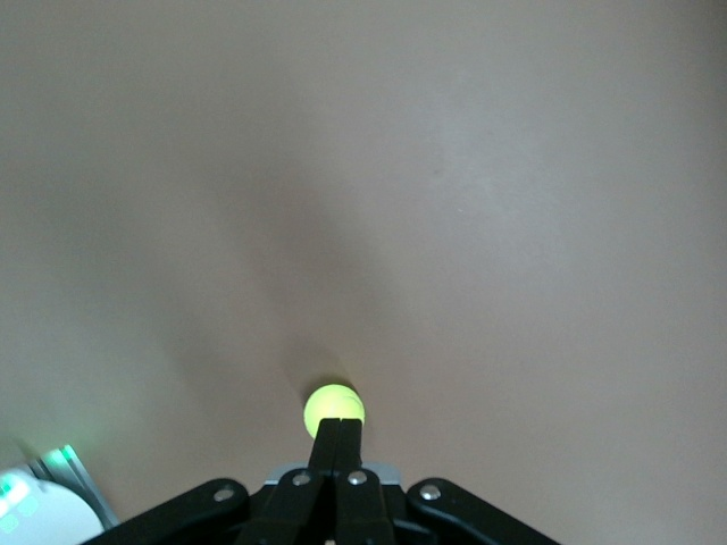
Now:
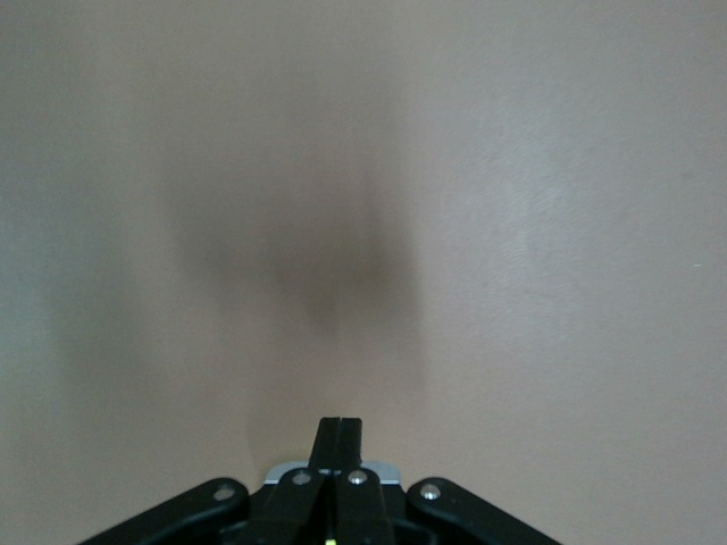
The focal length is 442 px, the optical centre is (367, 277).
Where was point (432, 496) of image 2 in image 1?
on the gripper
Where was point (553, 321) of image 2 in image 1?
[403, 257]
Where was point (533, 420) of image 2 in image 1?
[418, 305]
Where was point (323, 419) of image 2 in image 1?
on the gripper
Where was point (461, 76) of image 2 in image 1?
[311, 172]
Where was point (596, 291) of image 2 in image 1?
[414, 235]
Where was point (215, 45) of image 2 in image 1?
[203, 205]
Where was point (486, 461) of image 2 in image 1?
[408, 334]
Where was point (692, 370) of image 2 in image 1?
[474, 251]
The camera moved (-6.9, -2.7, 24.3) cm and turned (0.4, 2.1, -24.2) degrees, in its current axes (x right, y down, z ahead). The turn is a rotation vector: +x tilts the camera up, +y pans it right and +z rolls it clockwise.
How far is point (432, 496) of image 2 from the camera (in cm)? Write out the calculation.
Match in image 1: it moves with the camera, so can't triangulate
Depth by eye ≈ 10.6 cm
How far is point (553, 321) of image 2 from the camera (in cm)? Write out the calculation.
Match in image 1: (403, 257)
Lens distortion: small
Without the rotation = (403, 257) rotated by (-0.4, -2.1, 24.2) degrees = (392, 273)
Parallax in x = 392 - 553 = -161 px
Pixels from centre = 392 - 367 = 25 px
Depth = (focal length × move right - pixels from centre × move ahead) / parallax = (442 × (-6.9) - 25 × 24.3) / (-161) = (-3049.8 - 607.5) / (-161) = -3657.3 / (-161) = 22.7 cm
